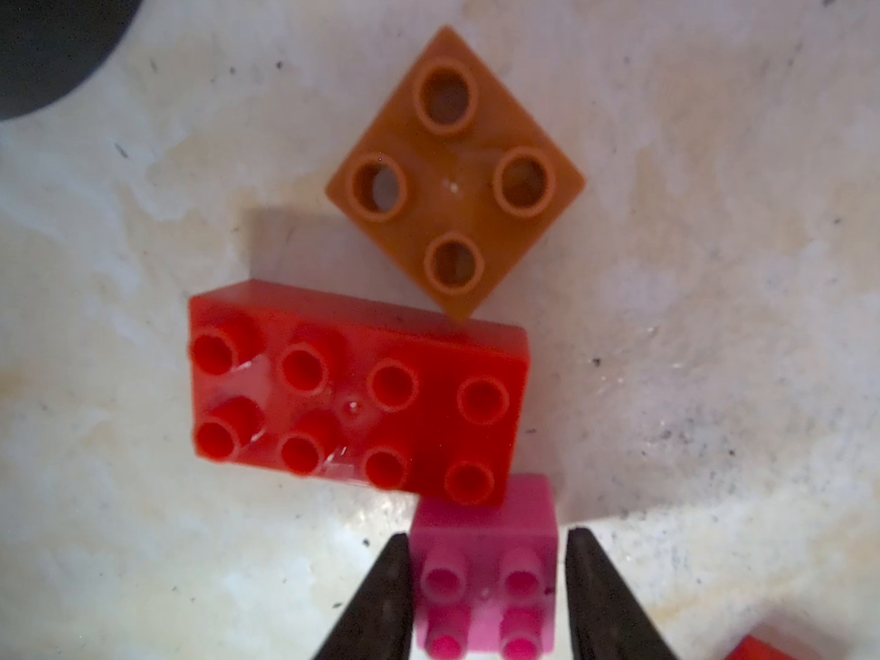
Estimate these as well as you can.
to reach the brown four-stud block @ 455,168 the gripper should move how much each direction in its frame
Measure in inches. Leave out the unit. Count right and down and forward as positive. -0.2, -3.2, 0.3
I'm the arm. In my wrist camera, how far is the red eight-stud block @ 354,394 above or below where I'm pointing in inches? Leave out the unit. Count down as positive. -1.8
State the lateral offset of the red eight-stud block @ 354,394 with respect to the gripper tips. Measure in inches. Leave out the unit. Count right as positive. -1.0
How far away is the pink block @ 486,582 from the hand's fingertips in inches? Leave out the unit. 0.4
